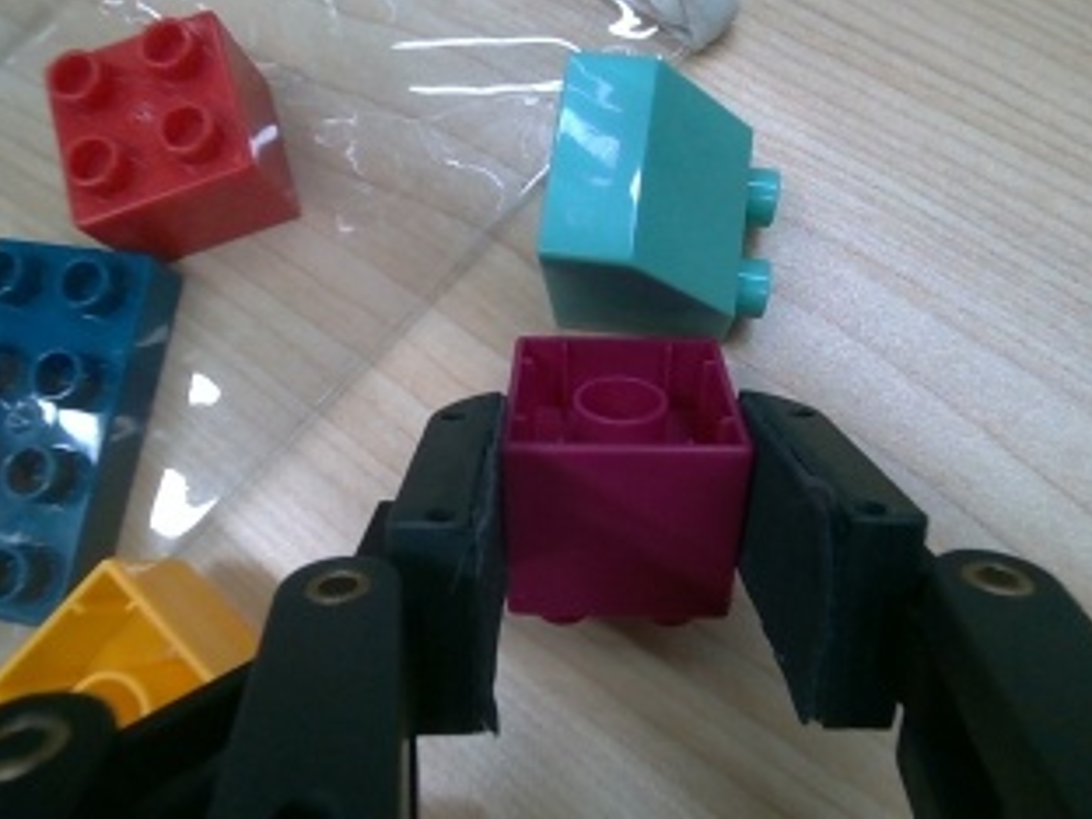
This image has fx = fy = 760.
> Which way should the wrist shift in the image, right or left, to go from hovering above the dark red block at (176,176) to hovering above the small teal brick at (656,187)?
right
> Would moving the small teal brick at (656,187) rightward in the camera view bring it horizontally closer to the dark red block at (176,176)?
no
